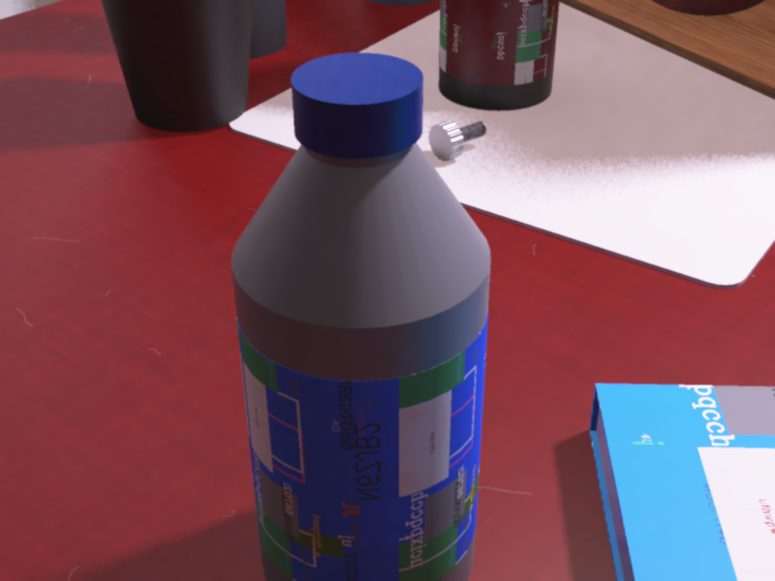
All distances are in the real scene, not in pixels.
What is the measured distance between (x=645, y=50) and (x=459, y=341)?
1.501 ft

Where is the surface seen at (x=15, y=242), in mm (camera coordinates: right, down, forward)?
(-167, -21, 480)

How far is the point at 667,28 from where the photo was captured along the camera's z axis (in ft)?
2.217

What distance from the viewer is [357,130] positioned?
23.3 cm

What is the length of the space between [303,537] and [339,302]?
7.8 cm

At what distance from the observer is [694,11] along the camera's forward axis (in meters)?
0.679

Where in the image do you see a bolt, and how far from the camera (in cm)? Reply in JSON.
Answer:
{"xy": [452, 137], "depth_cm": 52.8}

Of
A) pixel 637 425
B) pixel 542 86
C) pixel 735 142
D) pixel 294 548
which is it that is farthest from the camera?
pixel 542 86

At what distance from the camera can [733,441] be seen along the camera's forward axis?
336 millimetres

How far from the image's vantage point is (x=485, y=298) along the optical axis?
0.264 metres

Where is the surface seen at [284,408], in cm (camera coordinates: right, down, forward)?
(-2.5, 2.9, 26.3)

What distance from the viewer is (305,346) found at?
0.248 m

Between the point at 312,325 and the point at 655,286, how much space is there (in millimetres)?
242

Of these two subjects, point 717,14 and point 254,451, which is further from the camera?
point 717,14

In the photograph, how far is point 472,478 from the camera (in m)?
0.293

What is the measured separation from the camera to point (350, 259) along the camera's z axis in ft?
0.792

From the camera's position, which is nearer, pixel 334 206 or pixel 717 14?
pixel 334 206

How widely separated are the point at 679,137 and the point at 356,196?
361mm
